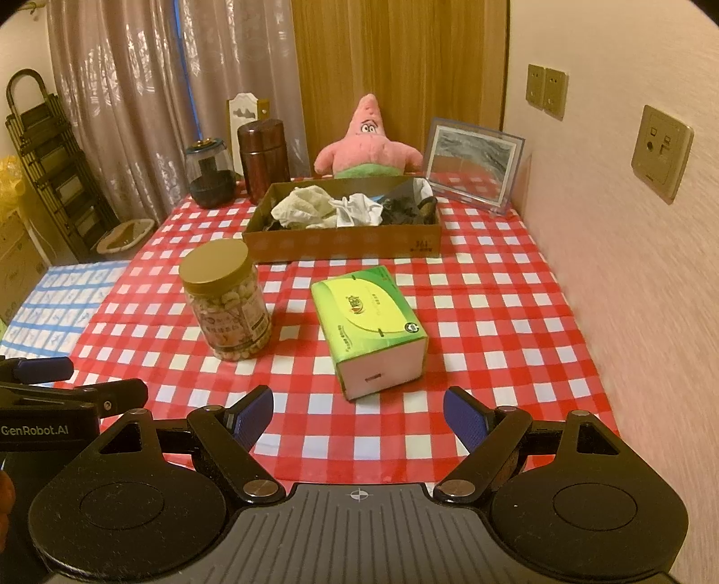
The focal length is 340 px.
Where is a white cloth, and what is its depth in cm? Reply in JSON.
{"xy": [355, 211], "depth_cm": 54.8}
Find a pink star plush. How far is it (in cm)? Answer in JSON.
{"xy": [365, 152], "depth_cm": 65.6}
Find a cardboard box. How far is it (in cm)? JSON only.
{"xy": [383, 240], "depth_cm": 53.9}
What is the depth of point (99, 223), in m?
1.837
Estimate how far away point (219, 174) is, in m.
0.729
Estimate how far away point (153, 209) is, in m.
1.811
